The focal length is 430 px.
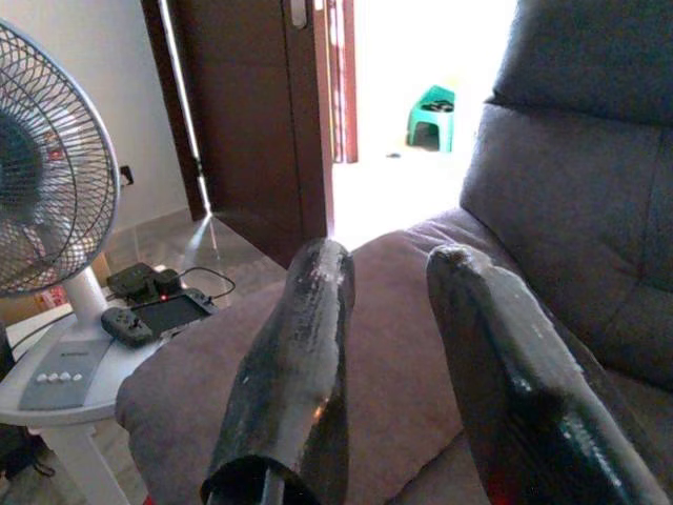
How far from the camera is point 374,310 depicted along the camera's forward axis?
1.639 feet

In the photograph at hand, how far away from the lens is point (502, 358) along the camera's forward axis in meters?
0.062

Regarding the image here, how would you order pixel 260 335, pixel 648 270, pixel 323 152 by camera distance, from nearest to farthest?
pixel 260 335 → pixel 648 270 → pixel 323 152

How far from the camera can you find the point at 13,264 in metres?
0.547

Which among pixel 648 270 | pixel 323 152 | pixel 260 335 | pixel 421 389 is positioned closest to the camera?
pixel 260 335

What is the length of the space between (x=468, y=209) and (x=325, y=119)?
0.578 m

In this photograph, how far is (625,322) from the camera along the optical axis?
0.559 meters

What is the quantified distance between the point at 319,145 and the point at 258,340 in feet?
3.803

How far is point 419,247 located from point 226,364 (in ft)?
1.073

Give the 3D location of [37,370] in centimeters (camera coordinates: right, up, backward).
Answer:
(-48.5, -20.2, -67.6)

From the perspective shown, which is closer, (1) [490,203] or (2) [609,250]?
(2) [609,250]

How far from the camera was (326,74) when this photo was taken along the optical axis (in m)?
1.109

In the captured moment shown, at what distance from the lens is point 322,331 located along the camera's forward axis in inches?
2.55

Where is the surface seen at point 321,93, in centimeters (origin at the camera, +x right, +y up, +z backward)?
(-4.6, 40.3, -111.8)

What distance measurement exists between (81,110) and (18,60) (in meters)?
0.079

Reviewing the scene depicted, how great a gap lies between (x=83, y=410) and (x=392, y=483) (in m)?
0.488

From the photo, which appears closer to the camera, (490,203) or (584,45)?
(584,45)

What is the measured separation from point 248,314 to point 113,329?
36.7 cm

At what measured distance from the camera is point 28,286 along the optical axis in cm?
56.2

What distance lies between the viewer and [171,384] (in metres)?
0.406

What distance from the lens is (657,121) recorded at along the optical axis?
1.787 ft

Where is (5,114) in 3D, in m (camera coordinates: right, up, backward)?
(-0.395, 0.156, -0.499)

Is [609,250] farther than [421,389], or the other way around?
[609,250]
